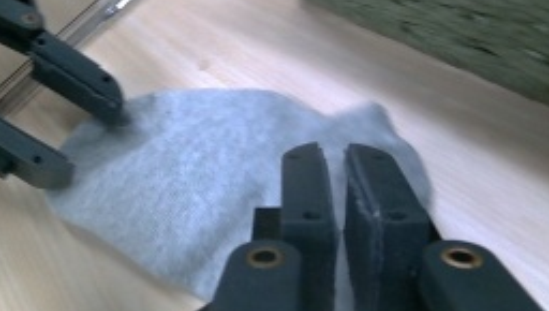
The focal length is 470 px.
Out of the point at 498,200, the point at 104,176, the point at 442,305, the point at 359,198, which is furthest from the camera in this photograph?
the point at 104,176

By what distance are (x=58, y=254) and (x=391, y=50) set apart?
151 millimetres

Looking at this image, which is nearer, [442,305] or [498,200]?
[442,305]

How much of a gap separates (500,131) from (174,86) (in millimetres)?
135

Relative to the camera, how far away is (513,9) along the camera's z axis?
126 mm

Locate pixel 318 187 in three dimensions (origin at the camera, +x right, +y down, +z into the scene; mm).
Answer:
(8, 6, 86)

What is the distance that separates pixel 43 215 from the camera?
19.7 cm

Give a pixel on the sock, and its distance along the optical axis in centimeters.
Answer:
[194,164], 16.9 centimeters

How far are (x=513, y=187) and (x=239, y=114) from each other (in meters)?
0.096

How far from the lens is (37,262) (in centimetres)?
18.6

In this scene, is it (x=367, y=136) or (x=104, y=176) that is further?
(x=104, y=176)

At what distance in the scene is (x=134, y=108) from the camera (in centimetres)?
19.6

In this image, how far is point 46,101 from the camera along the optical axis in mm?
236

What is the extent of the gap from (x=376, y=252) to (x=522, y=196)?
0.080 meters

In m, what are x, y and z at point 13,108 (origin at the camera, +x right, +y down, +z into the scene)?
(-0.132, -0.024, 0.240)

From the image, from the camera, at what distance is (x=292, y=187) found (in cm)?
8.6

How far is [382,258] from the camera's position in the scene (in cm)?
7.5

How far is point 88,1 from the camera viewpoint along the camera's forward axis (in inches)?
10.62
